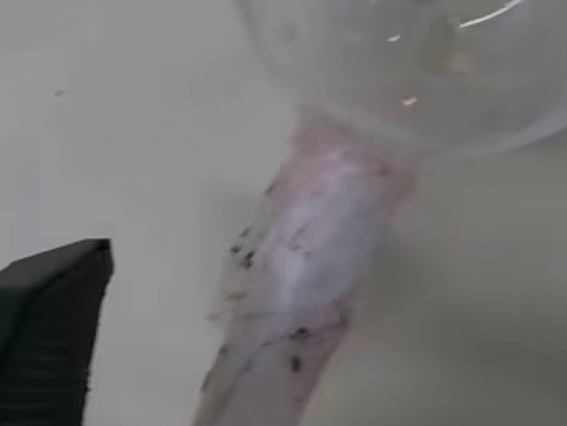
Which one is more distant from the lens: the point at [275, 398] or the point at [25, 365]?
The point at [275, 398].

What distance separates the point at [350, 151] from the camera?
103 mm.

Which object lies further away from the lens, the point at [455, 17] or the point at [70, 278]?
The point at [455, 17].

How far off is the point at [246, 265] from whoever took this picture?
109 mm.

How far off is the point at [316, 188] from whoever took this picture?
101 mm.

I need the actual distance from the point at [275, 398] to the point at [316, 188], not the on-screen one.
32 mm.

